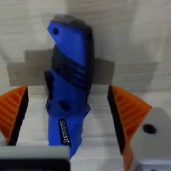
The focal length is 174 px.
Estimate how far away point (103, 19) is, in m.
0.19
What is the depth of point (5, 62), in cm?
21.4
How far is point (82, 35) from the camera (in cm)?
16.2
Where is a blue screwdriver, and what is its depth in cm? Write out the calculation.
Pixel: (70, 81)
Endpoints: (47, 84), (90, 88)
Size in pixels = sqrt((90 - 47)^2 + (88 - 84)^2) = 43 px
Physical size: about 5.0 cm
Depth = focal length * physical size / size in pixels = 174 * 5.0 / 43 = 20.2 cm
